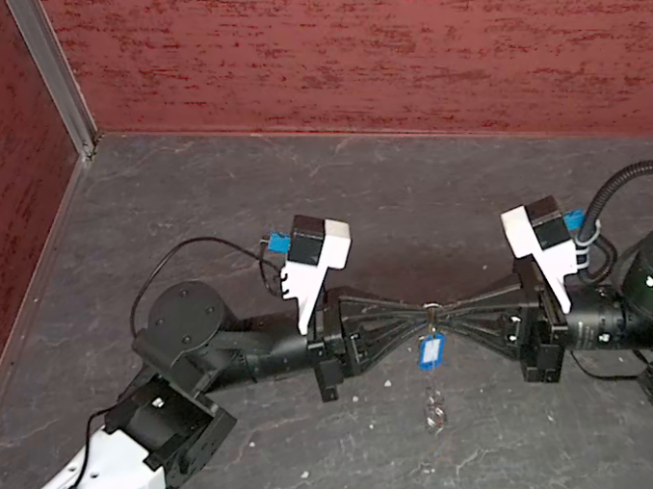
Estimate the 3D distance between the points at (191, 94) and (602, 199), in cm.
86.9
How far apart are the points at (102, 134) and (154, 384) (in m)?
0.791
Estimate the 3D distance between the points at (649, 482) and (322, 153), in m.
0.712
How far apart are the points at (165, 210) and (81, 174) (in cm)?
21.9
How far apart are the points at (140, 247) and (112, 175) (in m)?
0.175
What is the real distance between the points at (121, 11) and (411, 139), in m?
0.516
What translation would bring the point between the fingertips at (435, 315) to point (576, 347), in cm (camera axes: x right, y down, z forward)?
11.9, 2.5, -1.5
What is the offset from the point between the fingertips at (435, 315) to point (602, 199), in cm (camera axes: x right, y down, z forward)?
11.9, -10.0, -8.7
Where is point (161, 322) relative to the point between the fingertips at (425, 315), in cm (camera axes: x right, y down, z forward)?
-20.2, -0.8, -8.5
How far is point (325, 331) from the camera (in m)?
0.557
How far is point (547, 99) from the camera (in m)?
1.206
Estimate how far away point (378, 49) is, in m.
1.120
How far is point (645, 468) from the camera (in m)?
0.880
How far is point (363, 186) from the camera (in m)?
1.175
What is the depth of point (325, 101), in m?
1.215
